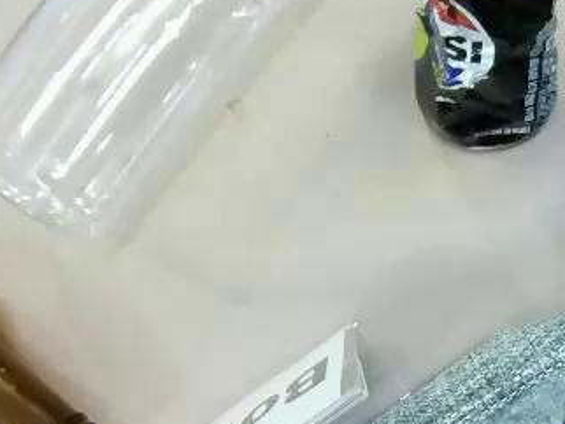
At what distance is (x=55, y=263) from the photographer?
0.29 m

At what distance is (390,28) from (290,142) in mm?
67

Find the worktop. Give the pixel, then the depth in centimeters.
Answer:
(321, 212), 26.0 centimeters

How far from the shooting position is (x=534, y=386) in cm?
15.5

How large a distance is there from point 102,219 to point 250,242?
2.91 inches

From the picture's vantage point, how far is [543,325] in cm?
22.4

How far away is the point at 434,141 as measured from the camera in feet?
0.83

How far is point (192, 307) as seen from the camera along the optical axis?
268mm

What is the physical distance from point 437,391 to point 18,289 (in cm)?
20.6

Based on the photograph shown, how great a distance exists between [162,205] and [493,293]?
14.7 centimetres

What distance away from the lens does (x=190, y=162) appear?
283 millimetres

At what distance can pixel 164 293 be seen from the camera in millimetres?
273

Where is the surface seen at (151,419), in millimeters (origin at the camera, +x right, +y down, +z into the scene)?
(-58, 89, 263)

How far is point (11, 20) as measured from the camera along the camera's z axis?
33.8 centimetres

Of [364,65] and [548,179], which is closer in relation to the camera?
[548,179]

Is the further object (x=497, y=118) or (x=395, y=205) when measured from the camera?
(x=395, y=205)

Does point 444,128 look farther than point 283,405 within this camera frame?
Yes

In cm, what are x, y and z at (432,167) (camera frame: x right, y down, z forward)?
(6.0, -1.9, 25.1)

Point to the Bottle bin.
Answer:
(495, 372)
